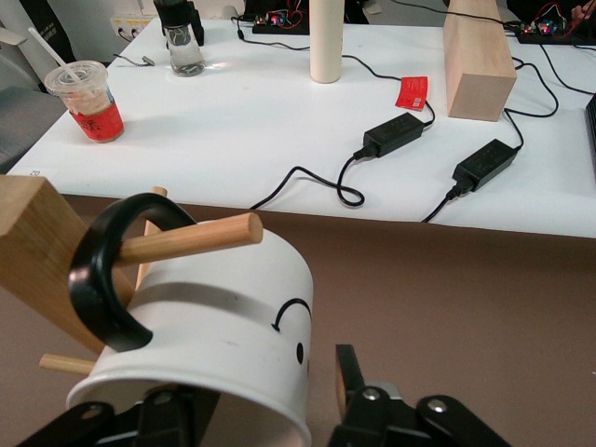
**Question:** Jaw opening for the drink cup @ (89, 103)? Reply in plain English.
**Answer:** Close to 8.1 centimetres.

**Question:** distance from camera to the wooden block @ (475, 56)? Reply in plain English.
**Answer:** Approximately 67.5 centimetres.

